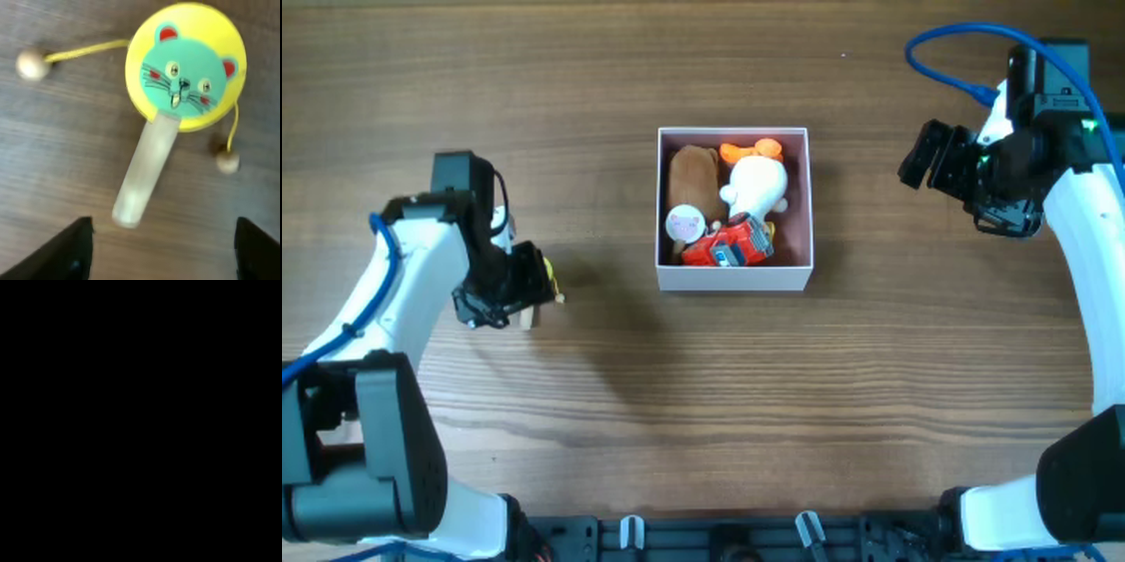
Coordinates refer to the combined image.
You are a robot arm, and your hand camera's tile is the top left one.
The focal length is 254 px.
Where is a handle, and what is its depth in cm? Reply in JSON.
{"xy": [145, 166], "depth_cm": 11.3}
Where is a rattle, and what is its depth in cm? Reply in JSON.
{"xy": [184, 65], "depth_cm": 10.0}
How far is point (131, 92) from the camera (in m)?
0.103
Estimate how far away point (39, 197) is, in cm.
13.2
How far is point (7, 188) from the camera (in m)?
0.127
